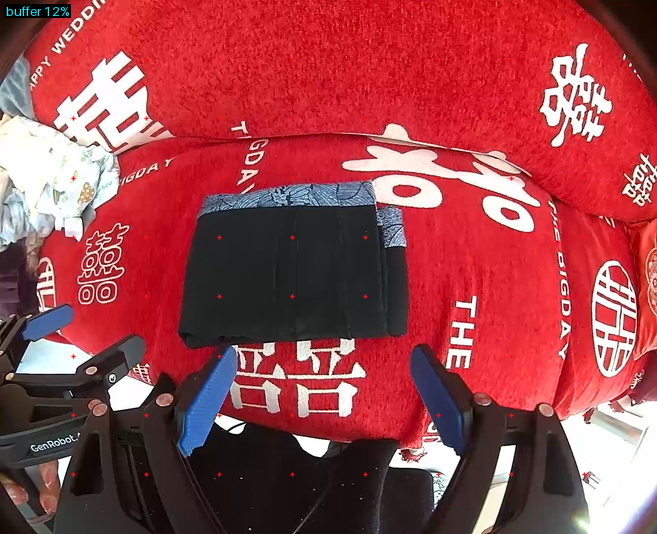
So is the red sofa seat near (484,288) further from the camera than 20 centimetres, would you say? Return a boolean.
True
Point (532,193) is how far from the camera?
35.6 centimetres.
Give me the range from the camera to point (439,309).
33.1 centimetres.
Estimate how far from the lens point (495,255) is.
33.8 centimetres.
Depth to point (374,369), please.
32.9 centimetres.
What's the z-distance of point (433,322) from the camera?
32.9 centimetres.
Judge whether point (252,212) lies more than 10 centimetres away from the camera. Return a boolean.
True
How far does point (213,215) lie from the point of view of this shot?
31.8 centimetres.
